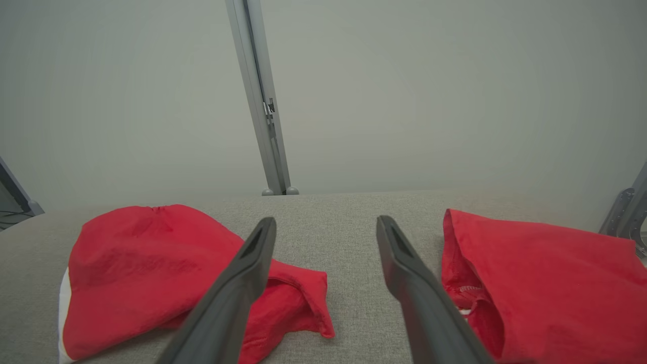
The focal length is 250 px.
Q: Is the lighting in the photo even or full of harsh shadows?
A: The lighting is soft and even, without harsh shadows.
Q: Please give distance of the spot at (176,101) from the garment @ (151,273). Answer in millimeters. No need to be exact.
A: Approximately 600 mm
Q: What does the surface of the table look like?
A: It is a grey surface with a fine, speckled, fabric-like texture.
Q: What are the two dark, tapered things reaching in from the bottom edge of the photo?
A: They are the fingers of the gripper.
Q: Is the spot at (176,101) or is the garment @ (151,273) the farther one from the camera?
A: The spot at (176,101)
